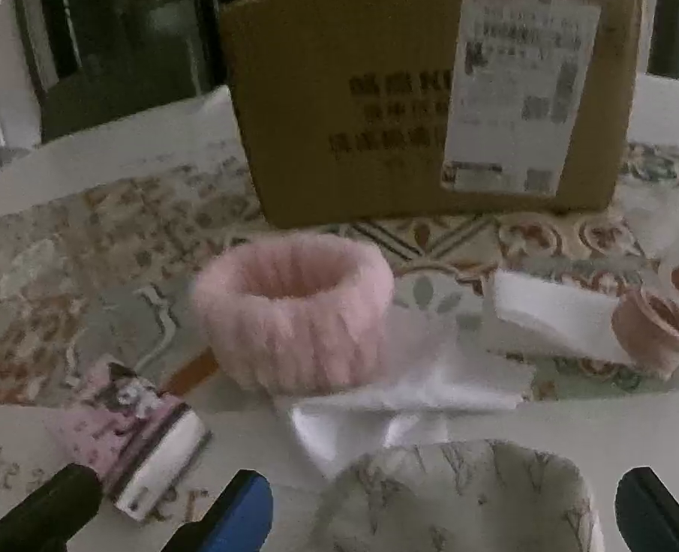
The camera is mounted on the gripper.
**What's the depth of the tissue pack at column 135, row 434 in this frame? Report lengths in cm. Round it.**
~17cm.

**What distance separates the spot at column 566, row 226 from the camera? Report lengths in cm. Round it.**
~27cm.

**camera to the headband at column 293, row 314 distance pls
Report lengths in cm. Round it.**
~17cm.

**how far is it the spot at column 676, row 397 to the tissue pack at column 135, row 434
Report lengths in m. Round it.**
~0.23m.

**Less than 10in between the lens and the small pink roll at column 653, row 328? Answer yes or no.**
Yes.

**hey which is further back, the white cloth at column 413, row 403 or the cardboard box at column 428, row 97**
The cardboard box.

